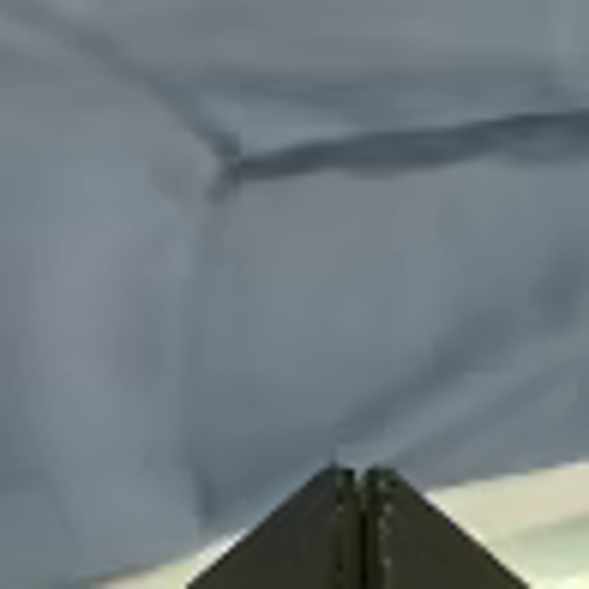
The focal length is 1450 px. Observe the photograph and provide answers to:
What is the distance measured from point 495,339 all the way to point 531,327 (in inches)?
0.45

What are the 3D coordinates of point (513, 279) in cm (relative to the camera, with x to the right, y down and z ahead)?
(5.5, -0.4, 36.0)

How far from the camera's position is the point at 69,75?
0.316m

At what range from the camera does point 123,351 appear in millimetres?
316

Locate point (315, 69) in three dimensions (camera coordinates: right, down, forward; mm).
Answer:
(5, -53, 341)

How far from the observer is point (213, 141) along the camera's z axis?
329 mm

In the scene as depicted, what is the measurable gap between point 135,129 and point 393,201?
6.6 centimetres

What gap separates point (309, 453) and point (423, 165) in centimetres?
7.6

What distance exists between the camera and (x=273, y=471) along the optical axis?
0.329 meters

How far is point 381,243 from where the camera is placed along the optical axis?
1.132 ft

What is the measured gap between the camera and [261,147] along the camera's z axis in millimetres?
334

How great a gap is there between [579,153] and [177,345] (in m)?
0.122

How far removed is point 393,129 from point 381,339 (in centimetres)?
5.1

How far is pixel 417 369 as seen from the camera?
34.7cm

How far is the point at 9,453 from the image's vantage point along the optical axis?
11.98 inches

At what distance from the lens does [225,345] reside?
0.326 metres

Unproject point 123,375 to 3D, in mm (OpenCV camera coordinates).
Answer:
(-37, 18, 316)

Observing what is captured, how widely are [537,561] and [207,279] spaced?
0.111 m
